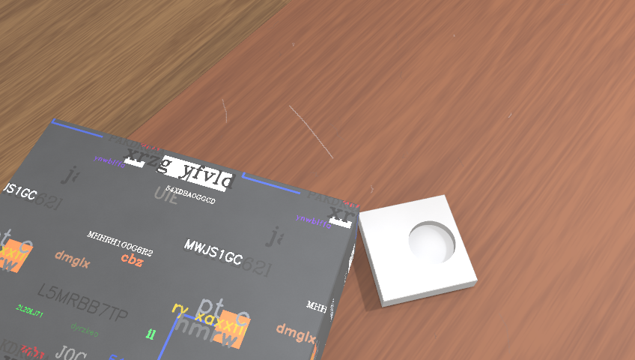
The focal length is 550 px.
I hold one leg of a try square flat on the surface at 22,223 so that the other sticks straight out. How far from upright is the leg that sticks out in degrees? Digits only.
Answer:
0
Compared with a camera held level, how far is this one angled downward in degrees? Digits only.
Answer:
60
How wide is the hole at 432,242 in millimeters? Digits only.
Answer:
35
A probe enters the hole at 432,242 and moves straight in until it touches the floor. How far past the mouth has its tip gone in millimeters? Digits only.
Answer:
7
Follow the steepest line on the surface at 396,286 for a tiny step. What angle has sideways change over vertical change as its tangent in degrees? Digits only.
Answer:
90
